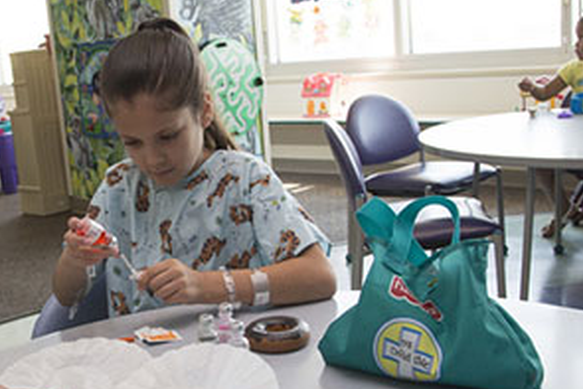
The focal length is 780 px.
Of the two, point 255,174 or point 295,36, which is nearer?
point 255,174

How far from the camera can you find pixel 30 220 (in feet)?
19.0

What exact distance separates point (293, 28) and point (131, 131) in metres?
5.72

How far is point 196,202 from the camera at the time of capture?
1581mm

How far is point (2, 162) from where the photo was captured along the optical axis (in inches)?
280

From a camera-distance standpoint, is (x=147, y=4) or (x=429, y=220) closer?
(x=429, y=220)

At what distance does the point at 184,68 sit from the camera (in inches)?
57.5

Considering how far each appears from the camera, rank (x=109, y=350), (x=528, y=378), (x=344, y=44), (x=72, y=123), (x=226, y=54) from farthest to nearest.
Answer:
1. (x=344, y=44)
2. (x=72, y=123)
3. (x=226, y=54)
4. (x=109, y=350)
5. (x=528, y=378)

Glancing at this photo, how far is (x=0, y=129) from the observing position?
7131mm

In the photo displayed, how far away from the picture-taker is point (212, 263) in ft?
5.18

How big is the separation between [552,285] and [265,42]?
4.21 m

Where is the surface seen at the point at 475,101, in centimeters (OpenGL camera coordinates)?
(129, 66, -584)

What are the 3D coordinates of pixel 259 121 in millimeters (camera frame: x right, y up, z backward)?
(-199, 443, -4794)

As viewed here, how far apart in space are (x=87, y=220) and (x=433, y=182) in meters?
2.36

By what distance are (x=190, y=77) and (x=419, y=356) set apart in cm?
74

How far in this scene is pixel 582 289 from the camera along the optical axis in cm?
352

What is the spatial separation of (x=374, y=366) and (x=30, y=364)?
493 millimetres

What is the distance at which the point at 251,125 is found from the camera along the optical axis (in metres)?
4.55

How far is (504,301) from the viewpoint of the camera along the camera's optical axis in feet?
4.32

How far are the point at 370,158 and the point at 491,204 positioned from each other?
1808 mm

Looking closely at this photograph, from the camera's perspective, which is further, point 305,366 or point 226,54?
point 226,54

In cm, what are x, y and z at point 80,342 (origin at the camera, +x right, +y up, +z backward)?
(-32, -23, -116)

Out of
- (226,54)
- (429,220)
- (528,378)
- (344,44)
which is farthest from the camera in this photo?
(344,44)
